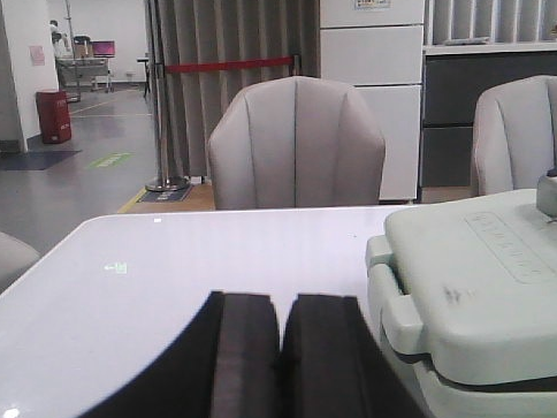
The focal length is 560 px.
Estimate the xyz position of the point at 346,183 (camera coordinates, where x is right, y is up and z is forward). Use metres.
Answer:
(0.193, 0.071, 1.586)

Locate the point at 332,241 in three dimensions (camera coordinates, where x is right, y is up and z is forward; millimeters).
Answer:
(76, -46, 805)

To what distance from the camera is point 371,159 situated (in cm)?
152.6

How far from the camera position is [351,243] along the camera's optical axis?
2.613 ft

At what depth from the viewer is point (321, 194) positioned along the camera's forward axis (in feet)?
5.380

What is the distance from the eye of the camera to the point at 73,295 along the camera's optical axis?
0.662 metres

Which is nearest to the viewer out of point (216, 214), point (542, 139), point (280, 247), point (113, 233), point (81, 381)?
point (81, 381)

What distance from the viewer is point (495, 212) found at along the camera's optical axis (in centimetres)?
51.6

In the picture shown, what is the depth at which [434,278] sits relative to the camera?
0.418 metres

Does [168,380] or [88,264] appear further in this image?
[88,264]

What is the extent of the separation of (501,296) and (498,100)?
42.63 inches

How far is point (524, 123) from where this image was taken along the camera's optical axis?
134.8 centimetres

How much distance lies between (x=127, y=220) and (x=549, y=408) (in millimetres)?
729

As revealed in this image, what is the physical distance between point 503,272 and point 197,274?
40.3cm

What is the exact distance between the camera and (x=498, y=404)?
346 mm

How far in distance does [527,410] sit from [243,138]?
4.303 ft

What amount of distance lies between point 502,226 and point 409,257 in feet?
0.290

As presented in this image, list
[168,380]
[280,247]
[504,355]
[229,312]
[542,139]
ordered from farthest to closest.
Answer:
[542,139] > [280,247] > [504,355] > [229,312] > [168,380]

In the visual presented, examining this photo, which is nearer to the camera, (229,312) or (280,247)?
(229,312)

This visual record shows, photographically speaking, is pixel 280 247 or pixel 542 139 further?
pixel 542 139

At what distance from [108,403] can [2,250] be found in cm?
77.6

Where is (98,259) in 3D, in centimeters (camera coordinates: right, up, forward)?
(-24.5, -6.9, 77.3)

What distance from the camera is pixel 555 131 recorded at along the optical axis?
4.479 feet
